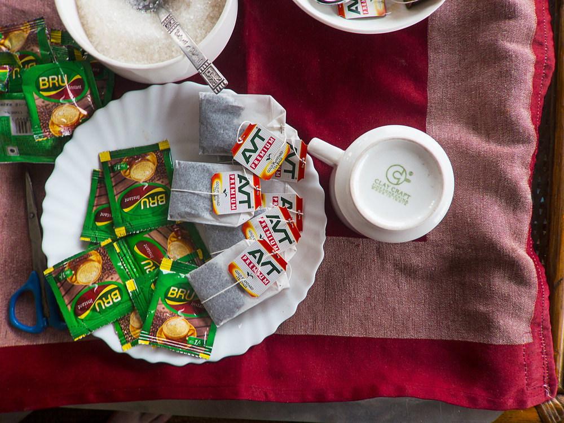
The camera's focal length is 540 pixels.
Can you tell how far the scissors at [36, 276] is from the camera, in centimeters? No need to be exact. It's 39 cm away.
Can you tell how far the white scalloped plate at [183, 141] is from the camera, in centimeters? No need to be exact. It's 39 cm away.
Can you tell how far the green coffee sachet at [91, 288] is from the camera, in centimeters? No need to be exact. It's 38 cm away.
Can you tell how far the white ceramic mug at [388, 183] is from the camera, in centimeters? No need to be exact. It's 34 cm away.
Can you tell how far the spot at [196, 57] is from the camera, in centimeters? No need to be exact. It's 33 cm away.
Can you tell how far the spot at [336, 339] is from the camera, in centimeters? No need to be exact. It's 40 cm away.
